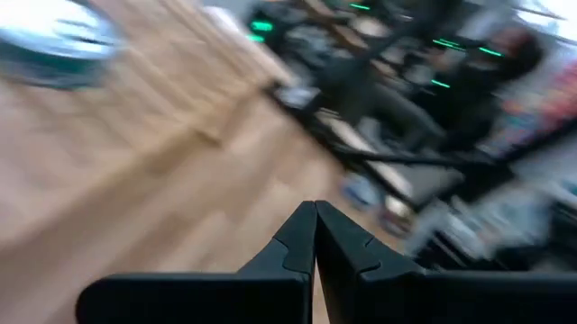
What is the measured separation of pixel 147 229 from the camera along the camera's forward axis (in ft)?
1.199

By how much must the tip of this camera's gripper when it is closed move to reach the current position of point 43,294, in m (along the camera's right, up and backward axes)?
(-0.245, -0.105, -0.166)

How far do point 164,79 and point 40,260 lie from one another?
359mm

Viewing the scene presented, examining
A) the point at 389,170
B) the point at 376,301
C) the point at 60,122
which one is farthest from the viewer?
the point at 389,170

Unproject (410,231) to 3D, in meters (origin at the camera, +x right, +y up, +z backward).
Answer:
(0.276, -0.154, -0.666)

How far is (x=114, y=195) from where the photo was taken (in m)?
0.367

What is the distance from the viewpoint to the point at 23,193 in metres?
0.312

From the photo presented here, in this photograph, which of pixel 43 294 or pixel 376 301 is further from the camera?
pixel 43 294

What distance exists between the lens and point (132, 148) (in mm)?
420

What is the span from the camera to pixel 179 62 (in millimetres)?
597

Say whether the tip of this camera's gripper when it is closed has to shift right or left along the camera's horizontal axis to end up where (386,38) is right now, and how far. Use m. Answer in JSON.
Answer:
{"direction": "right", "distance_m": 0.192}

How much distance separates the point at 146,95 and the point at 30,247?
0.287m

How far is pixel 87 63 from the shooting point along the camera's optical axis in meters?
0.216

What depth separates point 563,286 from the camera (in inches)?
1.37

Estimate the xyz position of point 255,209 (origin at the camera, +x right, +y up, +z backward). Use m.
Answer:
(-0.058, -0.074, -0.486)

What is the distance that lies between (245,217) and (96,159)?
0.222 metres

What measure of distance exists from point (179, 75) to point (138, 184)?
10.65 inches

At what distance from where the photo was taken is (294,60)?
2.725 m

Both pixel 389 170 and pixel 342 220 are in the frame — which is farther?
pixel 389 170

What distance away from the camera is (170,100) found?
51.9 cm

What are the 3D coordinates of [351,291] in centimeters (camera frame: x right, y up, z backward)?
(1.3, -2.8, -6.3)

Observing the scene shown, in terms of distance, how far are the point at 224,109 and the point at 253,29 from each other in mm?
1799

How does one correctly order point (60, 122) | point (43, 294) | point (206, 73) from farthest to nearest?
point (206, 73), point (60, 122), point (43, 294)

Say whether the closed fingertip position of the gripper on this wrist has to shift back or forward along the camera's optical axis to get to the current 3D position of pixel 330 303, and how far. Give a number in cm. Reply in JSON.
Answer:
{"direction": "back", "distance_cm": 2.8}

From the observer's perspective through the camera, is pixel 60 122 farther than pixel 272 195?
No

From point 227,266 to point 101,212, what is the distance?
0.171 m

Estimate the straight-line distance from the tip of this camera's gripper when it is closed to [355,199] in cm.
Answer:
55.8
